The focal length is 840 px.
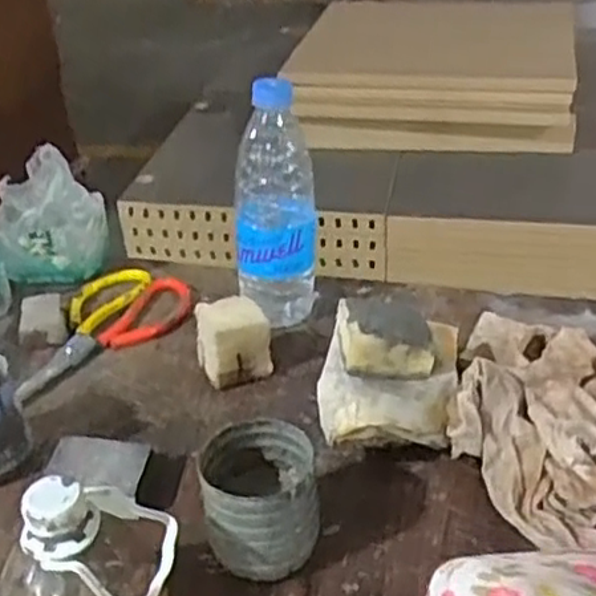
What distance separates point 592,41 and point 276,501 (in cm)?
187.4

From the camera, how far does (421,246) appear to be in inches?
57.04

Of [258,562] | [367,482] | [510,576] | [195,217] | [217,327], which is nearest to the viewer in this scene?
[510,576]

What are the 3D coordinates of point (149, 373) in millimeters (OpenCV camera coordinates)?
(-122, 62, 686)

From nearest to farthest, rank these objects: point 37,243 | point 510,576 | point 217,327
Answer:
point 510,576
point 217,327
point 37,243

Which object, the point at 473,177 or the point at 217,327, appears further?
the point at 473,177

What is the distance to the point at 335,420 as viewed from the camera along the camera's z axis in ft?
1.84

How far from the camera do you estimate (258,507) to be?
1.567ft

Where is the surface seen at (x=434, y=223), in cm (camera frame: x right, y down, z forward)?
(22.5, -12.3, 138.3)

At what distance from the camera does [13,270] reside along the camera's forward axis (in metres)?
0.76

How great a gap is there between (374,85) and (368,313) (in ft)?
3.38

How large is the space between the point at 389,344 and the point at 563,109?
1.07 meters

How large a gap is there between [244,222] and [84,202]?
20.1 cm

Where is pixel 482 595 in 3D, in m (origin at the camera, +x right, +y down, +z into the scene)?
(0.046, 0.075, 0.212)

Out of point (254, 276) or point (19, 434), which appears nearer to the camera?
point (19, 434)

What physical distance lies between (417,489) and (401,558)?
5.5 centimetres

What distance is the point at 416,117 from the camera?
4.987 ft

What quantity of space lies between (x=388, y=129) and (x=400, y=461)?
40.45 inches

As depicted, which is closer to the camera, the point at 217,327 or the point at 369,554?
the point at 369,554

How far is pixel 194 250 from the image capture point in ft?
4.97

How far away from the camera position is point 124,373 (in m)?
0.69

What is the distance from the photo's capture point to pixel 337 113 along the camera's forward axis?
5.010 feet

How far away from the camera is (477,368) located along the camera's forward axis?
587mm
